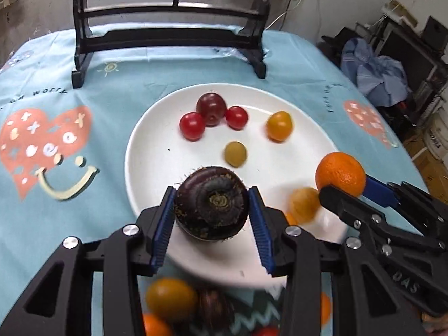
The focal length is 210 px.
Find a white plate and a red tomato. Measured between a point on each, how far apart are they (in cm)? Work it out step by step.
White plate: at (159, 159), depth ≈ 21.9 cm
Red tomato: at (191, 124), depth ≈ 23.4 cm
Gap across the image ≈ 5.1 cm
Depth gap = 23.4 − 21.9 = 1.5 cm
Total distance = √(gap across the image² + depth gap²) = √(5.1² + 1.5²) = 5.3 cm
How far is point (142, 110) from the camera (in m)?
0.267
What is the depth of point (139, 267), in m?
0.061
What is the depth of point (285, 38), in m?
0.563
